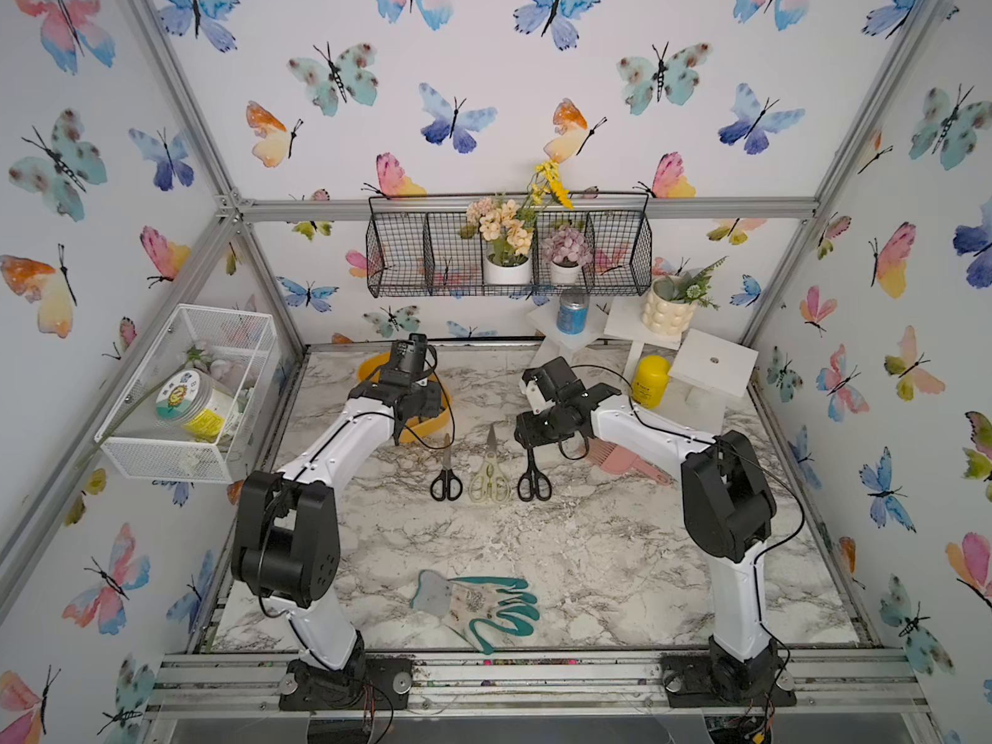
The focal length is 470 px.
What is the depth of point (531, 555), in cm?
89.2
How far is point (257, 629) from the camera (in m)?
0.81
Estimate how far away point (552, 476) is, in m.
1.00
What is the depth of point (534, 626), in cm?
81.1
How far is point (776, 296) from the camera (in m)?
1.11
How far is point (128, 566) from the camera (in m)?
0.72
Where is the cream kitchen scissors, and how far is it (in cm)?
(490, 480), 98.3 cm
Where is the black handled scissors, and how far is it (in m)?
(448, 484), 0.983 m
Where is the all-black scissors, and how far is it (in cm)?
(531, 484), 98.3 cm
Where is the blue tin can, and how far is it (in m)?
(574, 306), 0.985 m
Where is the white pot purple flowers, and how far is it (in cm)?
(567, 250), 89.8 cm
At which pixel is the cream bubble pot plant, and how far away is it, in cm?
(668, 311), 89.1 cm
